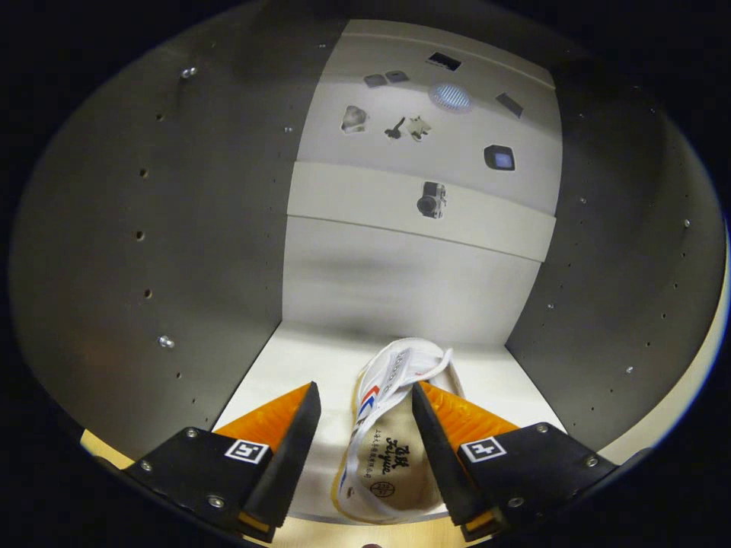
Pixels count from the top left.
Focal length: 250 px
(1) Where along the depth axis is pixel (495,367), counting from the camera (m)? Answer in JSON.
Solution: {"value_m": 0.28}
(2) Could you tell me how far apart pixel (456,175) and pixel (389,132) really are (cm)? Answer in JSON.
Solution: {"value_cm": 10}
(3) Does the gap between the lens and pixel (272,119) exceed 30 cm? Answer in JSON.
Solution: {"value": false}
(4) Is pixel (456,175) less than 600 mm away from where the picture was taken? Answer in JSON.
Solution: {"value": true}
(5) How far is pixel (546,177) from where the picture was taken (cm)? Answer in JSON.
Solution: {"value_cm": 25}
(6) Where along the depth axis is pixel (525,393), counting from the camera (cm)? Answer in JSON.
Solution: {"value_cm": 23}
